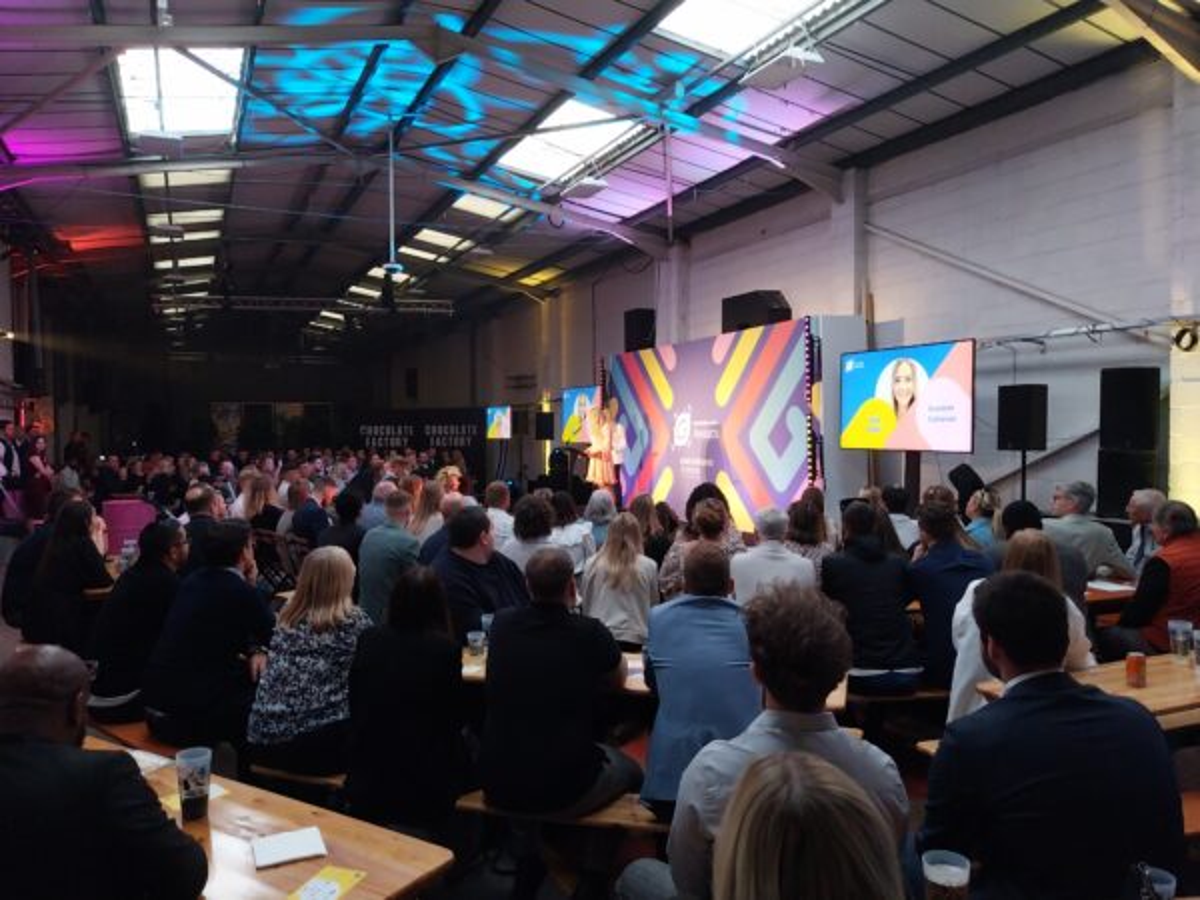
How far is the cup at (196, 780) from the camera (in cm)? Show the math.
Endpoints: (193, 746), (193, 822)
Real size ~ 17.3 cm
Size in the image = 822 - 746 = 76 px
Focal length ~ 900 px
Depth = focal length * real size / size in the image = 900 * 17.3 / 76 = 204.9 cm
